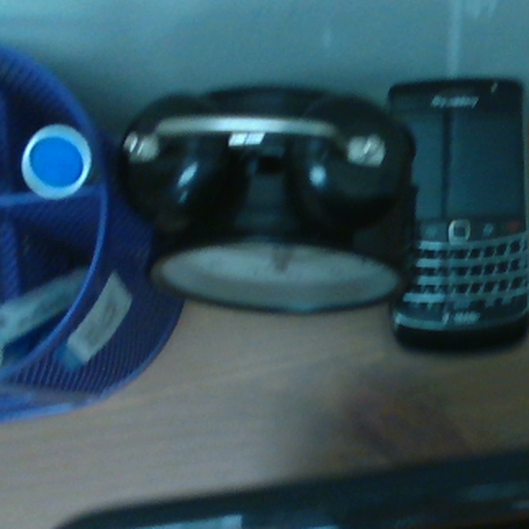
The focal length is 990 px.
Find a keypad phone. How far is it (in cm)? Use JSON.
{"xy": [462, 203], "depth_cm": 39.9}
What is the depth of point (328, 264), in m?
0.354
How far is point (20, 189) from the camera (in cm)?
34.7
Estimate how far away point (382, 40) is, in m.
0.394
